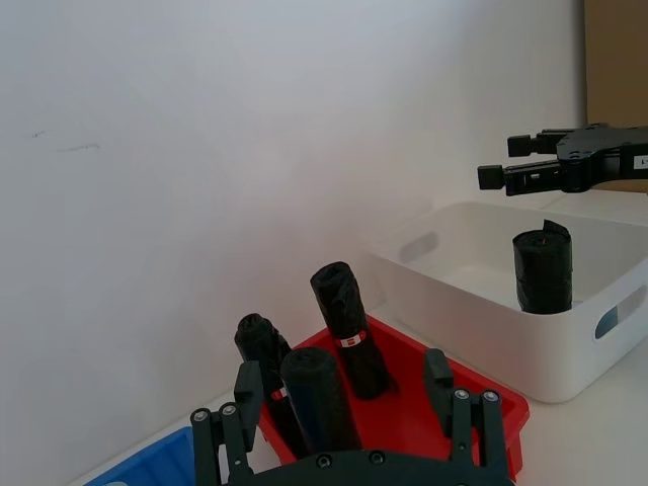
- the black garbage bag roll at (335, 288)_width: 3.8cm
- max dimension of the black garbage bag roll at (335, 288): 15.4cm
